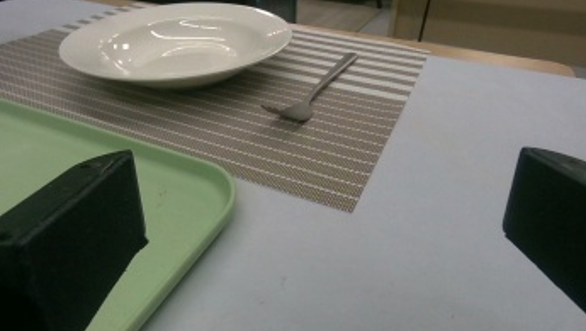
Which is the far one, the light green tray near (39, 153) or the fork near (315, 89)? Reply in plain English.
Answer:
Looking at the light green tray near (39, 153) and the fork near (315, 89), the one further back is the fork.
Is the point at (530, 7) further back in the scene than the point at (264, 201)?
Answer:
Yes
Can you estimate how far the fork near (315, 89) is from the light green tray near (39, 153)? A rough figure will do. Reply in plain English.
Answer:
From the light green tray near (39, 153) to the fork near (315, 89) it is 22 centimeters.
How much distance separates the camera from the point at (279, 165)? A rough figure will do. Reply in plain English.
Answer:
The point at (279, 165) lies at roughly 25 centimeters from the camera.
